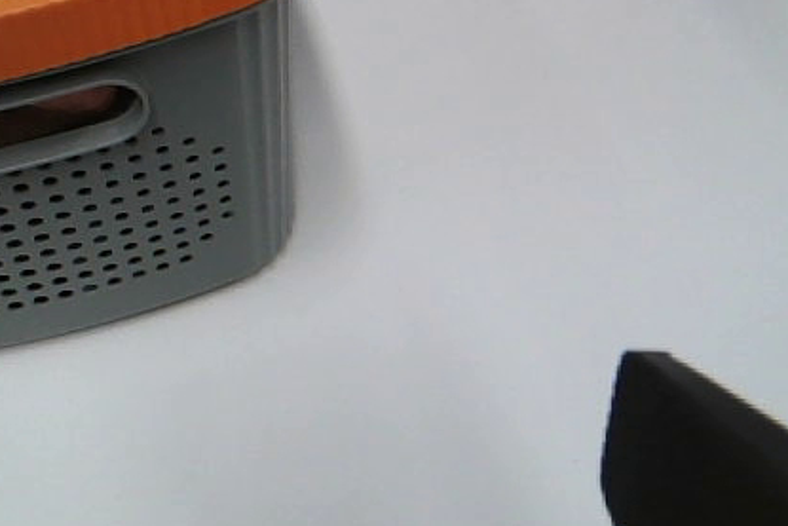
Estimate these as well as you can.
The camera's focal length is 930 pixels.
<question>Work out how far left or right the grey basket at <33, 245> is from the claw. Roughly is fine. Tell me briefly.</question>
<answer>About 9 cm to the left, I think.</answer>
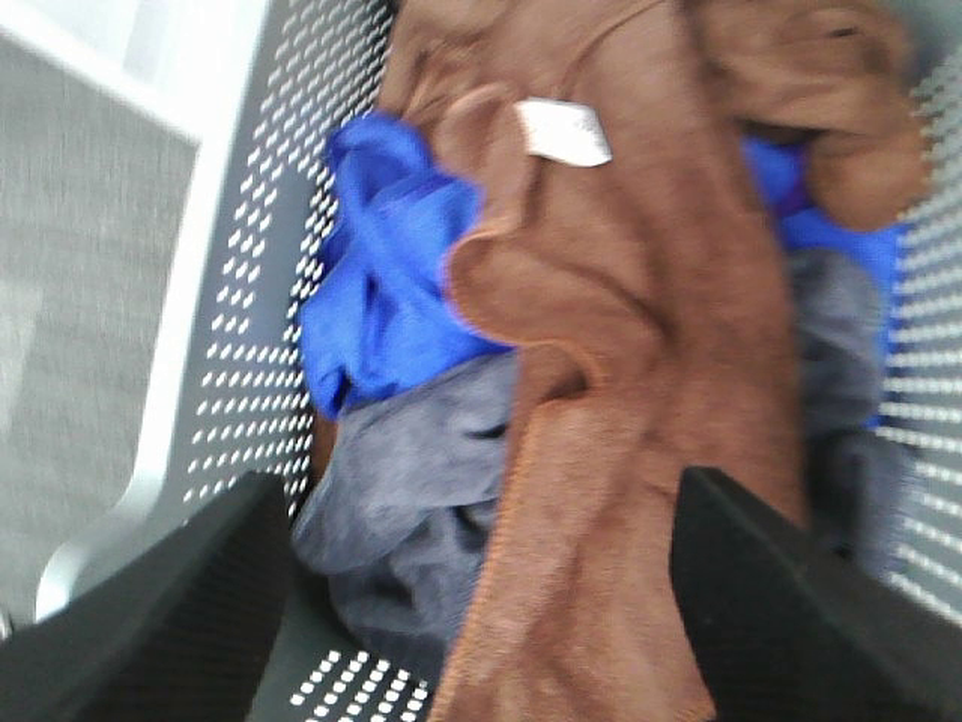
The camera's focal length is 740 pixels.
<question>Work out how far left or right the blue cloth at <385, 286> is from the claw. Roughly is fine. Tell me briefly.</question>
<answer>About 4 cm to the left, I think.</answer>
